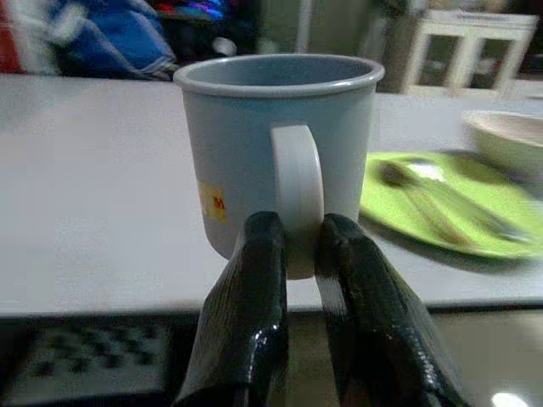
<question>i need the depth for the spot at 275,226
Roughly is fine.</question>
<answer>9 cm</answer>
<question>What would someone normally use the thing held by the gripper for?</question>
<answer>It is normally used for drinking hot drinks such as coffee or tea.</answer>
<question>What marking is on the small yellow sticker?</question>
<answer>A red letter M</answer>
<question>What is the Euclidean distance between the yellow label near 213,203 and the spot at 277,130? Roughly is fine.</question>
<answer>5 cm</answer>
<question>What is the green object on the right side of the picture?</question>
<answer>It is a green plate with cutlery lying on it.</answer>
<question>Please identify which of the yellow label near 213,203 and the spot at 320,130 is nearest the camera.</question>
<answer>The spot at 320,130</answer>
